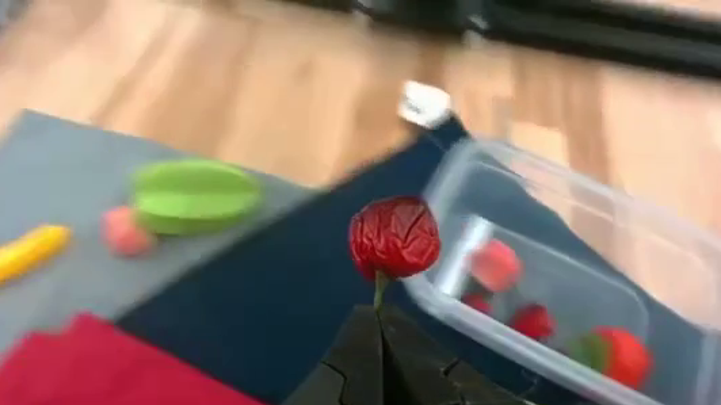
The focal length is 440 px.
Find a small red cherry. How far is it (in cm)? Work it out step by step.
Position in the image: (395, 236)
Edges: (355, 265), (437, 226)
Apparent size = √((437 - 355)² + (265 - 226)²) = 91 px
Actual size ≈ 2.3 cm
Distance = focal length · actual size / apparent size = 440 · 2.3 / 91 = 11.1 cm
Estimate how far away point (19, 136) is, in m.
0.319
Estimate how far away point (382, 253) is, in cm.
11.0
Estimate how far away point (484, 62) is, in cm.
39.1
